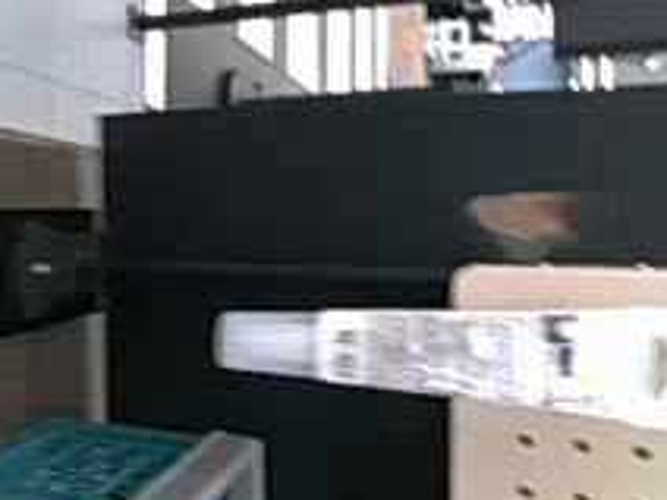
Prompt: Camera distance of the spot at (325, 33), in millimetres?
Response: ~4543 millimetres

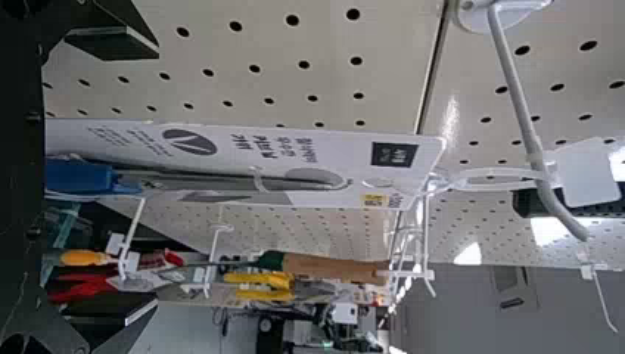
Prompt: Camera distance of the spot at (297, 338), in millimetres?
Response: ~3562 millimetres

